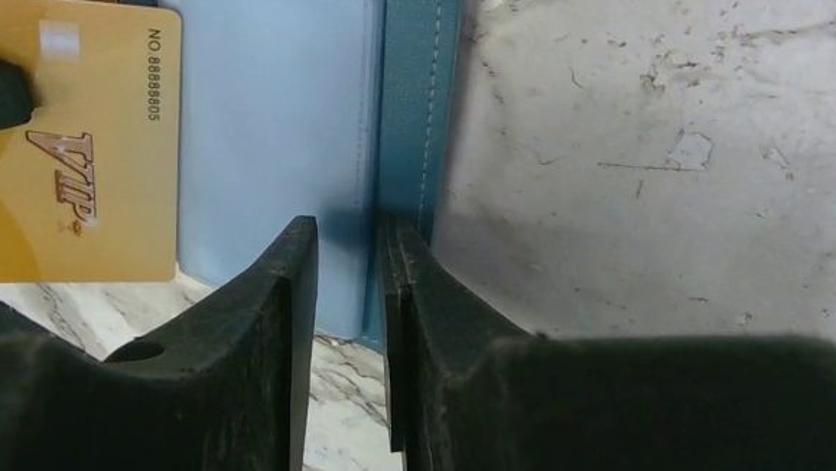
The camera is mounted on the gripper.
Q1. Euclidean distance, fingertips → the gold credit card at x=70, y=176? Round it.
A1. From the end effector fingertips to the gold credit card at x=70, y=176 it is 8 centimeters.

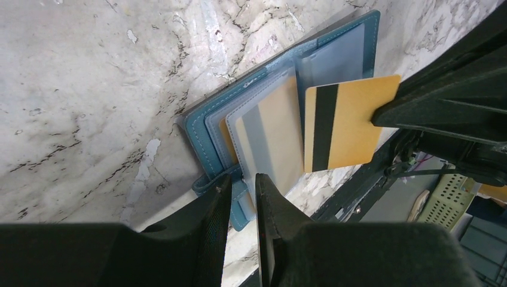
Q2. Euclidean distance, fingertips → the tan credit card at x=342, y=134? Round it.
A2. From the end effector fingertips to the tan credit card at x=342, y=134 it is 8 centimeters.

